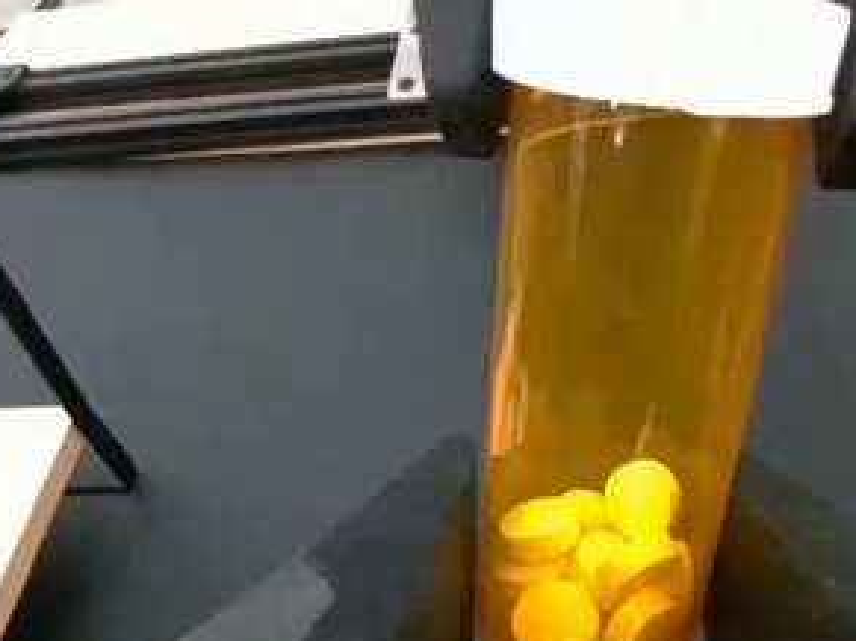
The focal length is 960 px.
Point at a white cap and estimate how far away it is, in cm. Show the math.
Position in the image: (706, 48)
Endpoints: (495, 24), (839, 62)
Size in the image = √((839 − 495)² + (62 − 24)²) = 346 px
Actual size ≈ 2.7 cm
Depth = focal length × actual size ÷ size in the image = 960 × 2.7 ÷ 346 = 7.5 cm
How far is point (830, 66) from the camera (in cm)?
7.4
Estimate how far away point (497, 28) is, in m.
0.078
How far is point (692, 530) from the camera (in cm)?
8.7
